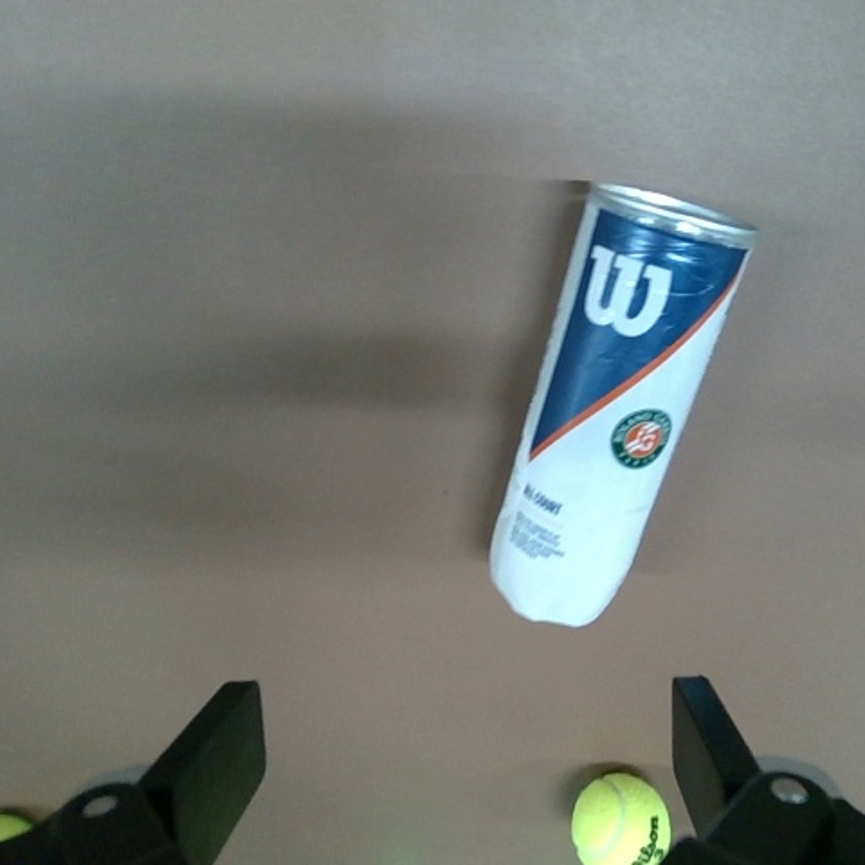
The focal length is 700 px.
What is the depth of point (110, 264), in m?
0.343
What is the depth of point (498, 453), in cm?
38.9
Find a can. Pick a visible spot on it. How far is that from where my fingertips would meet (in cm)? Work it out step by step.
Where the fingertips would meet: at (468, 689), depth ≈ 16.4 cm
Can: at (656, 260), depth ≈ 27.8 cm
Forward = object depth − fingertip depth = 27.8 − 16.4 = 11.4 cm
Right of the fingertips ≈ 6.8 cm
Down from the fingertips ≈ -13.0 cm
Distance = √(forward² + right² + down²) = √(11.4² + 6.8² + (-13.0)²) = 18.6 cm
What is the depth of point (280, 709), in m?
0.476
